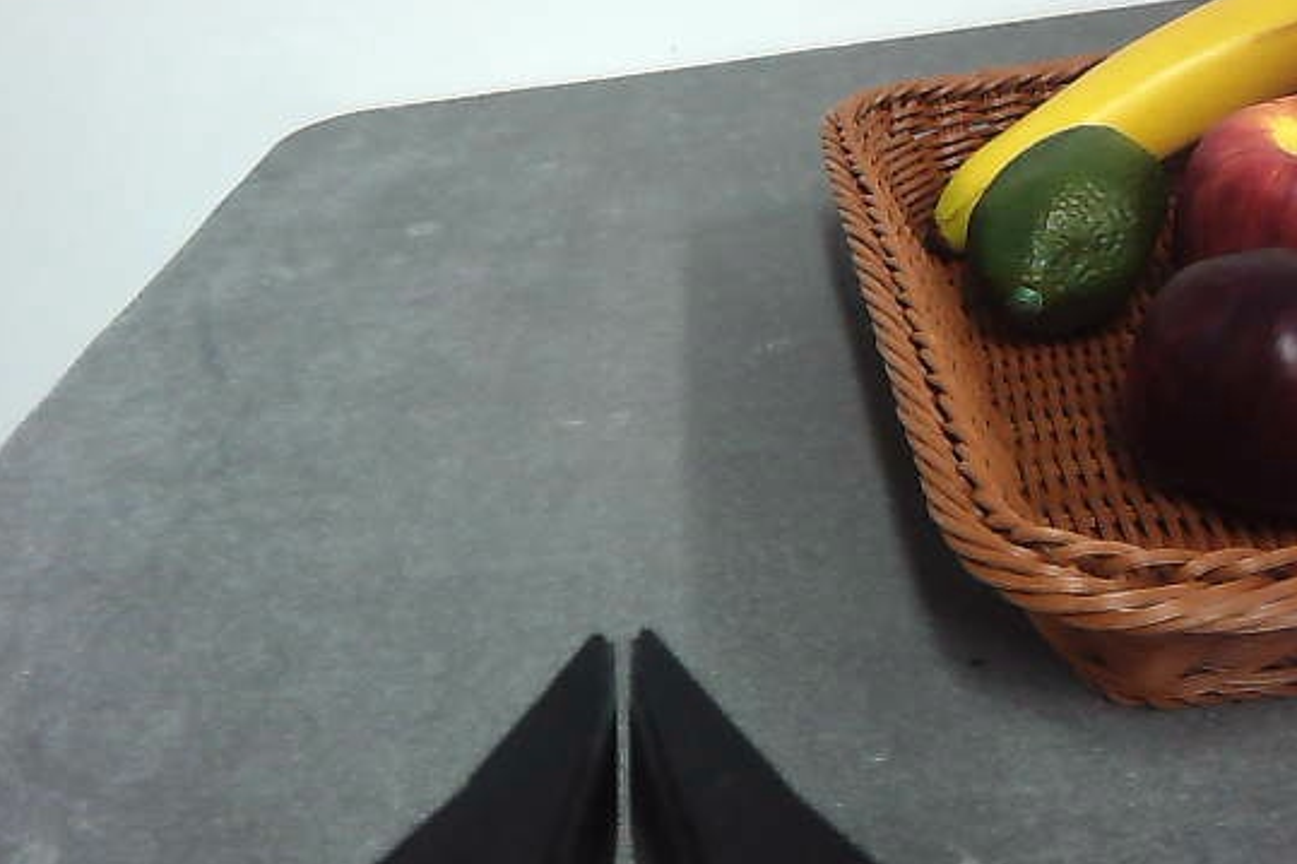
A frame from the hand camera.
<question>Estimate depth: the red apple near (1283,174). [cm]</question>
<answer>29.7 centimeters.</answer>
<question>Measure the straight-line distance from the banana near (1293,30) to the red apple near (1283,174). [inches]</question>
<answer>3.8 inches.</answer>
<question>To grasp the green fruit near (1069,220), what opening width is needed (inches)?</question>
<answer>2.1 inches.</answer>
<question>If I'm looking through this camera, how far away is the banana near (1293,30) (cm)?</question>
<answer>36.0 centimeters.</answer>
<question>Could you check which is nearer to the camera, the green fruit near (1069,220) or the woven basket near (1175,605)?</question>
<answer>The woven basket.</answer>
